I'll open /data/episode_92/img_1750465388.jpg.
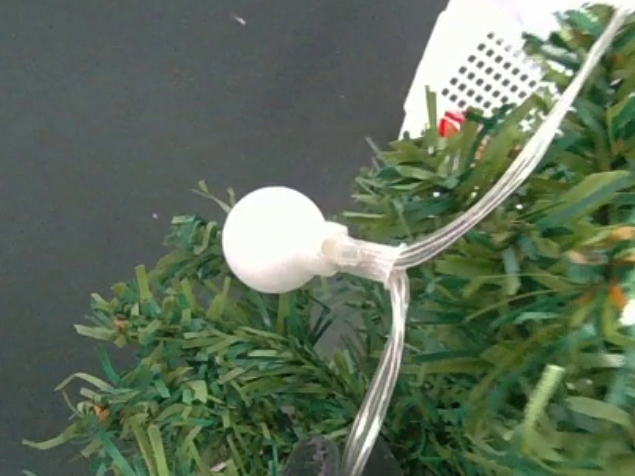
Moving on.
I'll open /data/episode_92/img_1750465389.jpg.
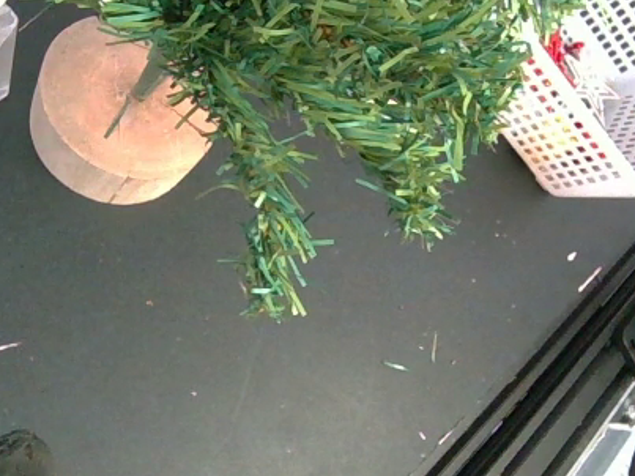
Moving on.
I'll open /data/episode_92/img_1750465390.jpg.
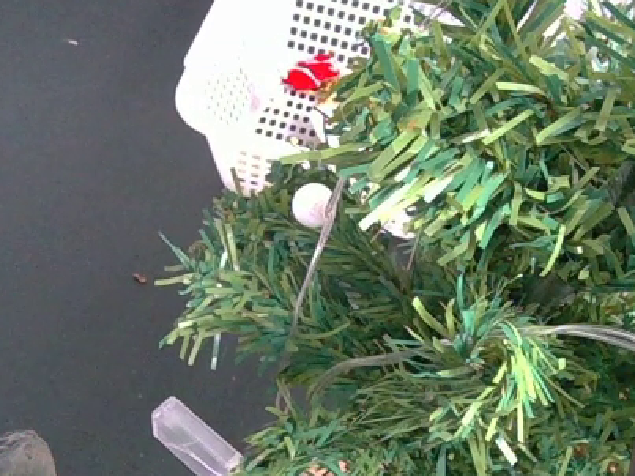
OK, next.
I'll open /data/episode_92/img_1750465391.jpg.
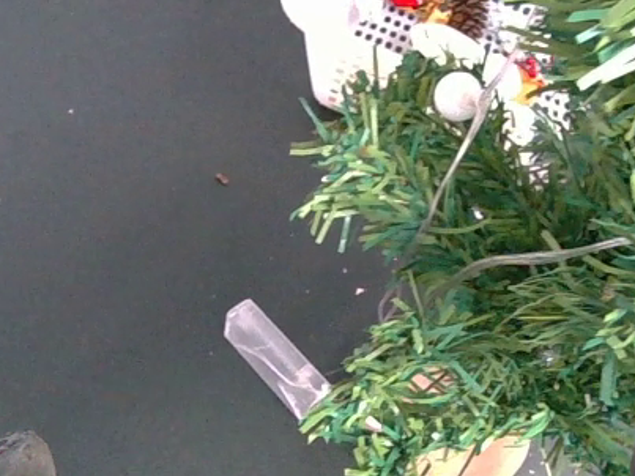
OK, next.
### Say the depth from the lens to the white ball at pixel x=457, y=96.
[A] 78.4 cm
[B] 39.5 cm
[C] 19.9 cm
[C]

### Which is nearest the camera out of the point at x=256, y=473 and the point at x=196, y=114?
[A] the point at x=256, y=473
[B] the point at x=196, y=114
[A]

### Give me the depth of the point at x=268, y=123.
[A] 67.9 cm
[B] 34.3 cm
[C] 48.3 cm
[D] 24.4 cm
[C]

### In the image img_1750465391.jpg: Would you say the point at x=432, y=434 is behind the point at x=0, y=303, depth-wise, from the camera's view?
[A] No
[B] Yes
[A]

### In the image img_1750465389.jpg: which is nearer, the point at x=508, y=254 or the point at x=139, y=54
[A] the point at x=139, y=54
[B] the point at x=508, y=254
[A]

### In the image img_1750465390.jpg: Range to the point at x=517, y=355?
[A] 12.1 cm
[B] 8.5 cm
[A]

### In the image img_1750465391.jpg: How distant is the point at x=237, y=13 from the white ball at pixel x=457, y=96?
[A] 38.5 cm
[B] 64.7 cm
[A]

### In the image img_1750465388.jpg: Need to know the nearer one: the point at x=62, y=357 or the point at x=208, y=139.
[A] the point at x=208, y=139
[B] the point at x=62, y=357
[B]

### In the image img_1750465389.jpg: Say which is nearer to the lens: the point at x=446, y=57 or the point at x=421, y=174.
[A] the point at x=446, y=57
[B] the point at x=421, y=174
[A]

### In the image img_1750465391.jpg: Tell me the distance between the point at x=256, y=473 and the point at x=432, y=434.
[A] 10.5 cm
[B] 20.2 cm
[B]

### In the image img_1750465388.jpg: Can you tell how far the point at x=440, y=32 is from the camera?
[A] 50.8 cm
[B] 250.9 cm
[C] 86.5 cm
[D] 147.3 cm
[A]

